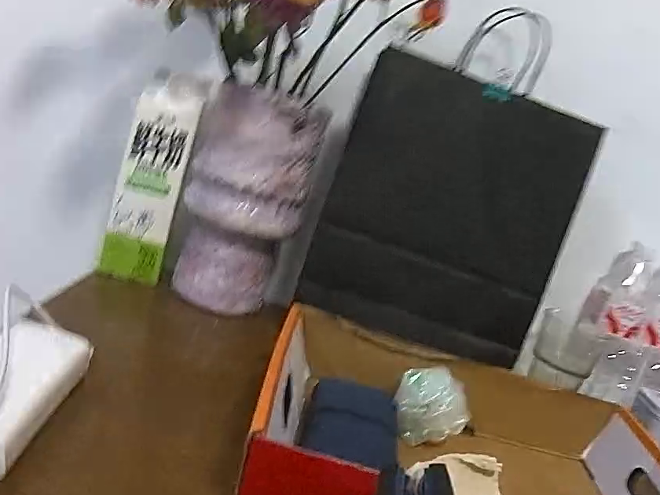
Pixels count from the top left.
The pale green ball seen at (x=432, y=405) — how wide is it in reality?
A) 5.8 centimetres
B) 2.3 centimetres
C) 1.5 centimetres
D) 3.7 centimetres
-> A
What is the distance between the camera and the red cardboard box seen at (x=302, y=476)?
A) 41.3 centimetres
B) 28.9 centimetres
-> B
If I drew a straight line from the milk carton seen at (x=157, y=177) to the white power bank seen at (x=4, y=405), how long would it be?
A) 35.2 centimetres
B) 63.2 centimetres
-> A
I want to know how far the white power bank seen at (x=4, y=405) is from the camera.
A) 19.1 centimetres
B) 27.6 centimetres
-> B
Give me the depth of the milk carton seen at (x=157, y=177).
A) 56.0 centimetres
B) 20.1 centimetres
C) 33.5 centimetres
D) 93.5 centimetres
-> A
